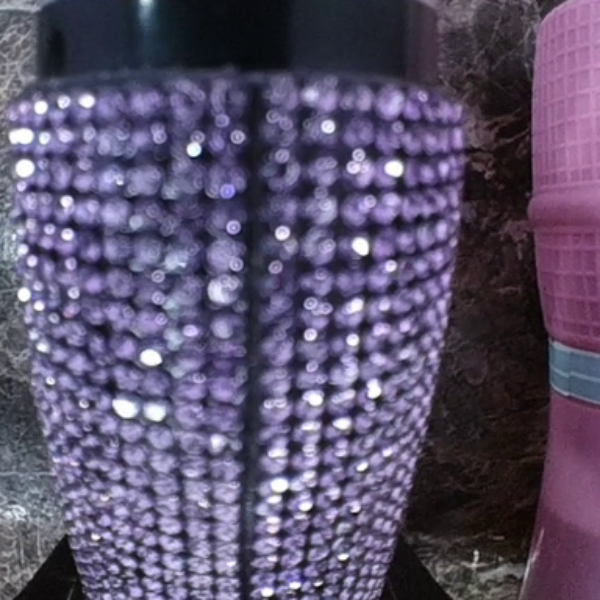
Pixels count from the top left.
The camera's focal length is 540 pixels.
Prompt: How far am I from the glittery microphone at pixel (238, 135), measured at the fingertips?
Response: 7.9 centimeters in a straight line.

